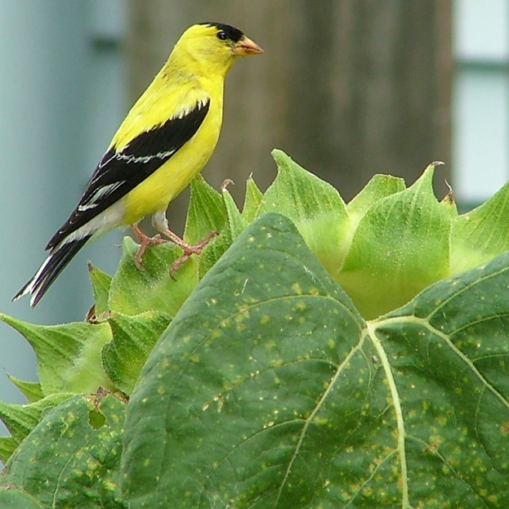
What is the maximum extent of the american goldfinch? A rough figure will do. Answer: 5 in
Estimate the american goldfinch's real width, not how big it looks in the image. A rough figure will do. Answer: 2 in
